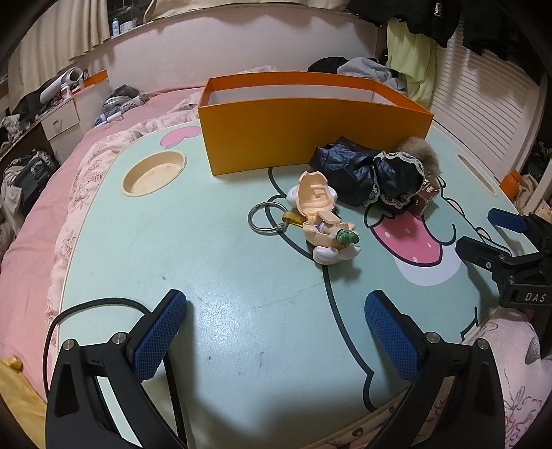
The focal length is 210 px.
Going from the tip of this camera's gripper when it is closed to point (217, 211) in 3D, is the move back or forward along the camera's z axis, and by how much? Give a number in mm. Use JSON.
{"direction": "forward", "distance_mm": 27}

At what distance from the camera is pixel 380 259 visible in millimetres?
130

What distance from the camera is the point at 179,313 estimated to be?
0.099 meters

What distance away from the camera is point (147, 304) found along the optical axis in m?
0.110

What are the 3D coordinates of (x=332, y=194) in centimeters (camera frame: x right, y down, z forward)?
(4.0, -2.5, 14.2)

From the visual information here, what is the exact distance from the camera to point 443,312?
0.102 meters

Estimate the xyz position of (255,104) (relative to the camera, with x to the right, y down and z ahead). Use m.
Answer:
(-0.014, -0.094, 0.137)

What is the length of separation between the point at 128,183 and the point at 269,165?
0.160m

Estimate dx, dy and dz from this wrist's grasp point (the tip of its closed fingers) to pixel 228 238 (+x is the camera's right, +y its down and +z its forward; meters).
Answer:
(-0.031, -0.030, 0.012)

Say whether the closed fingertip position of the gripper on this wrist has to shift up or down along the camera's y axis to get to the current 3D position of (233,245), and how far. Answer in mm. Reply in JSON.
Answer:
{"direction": "up", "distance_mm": 26}

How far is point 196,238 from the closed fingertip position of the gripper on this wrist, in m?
0.063

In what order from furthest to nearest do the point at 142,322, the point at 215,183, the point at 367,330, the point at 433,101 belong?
1. the point at 433,101
2. the point at 215,183
3. the point at 367,330
4. the point at 142,322

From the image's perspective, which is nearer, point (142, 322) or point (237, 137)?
point (142, 322)

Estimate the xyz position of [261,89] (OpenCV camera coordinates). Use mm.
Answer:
(-16, -181, 228)

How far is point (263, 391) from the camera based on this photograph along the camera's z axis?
0.083 m

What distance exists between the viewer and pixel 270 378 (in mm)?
87

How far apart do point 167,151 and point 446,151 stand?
0.413 m

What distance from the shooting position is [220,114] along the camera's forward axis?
13.8cm

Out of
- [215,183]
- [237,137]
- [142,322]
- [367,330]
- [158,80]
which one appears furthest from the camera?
[158,80]

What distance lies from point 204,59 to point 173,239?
1371 mm

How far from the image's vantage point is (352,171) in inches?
5.41

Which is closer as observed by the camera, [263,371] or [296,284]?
[263,371]

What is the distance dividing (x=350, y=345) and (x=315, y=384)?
1.13 inches

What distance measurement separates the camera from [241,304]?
11.3 cm

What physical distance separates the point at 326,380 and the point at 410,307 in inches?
2.69

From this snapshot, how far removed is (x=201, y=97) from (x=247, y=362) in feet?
0.649
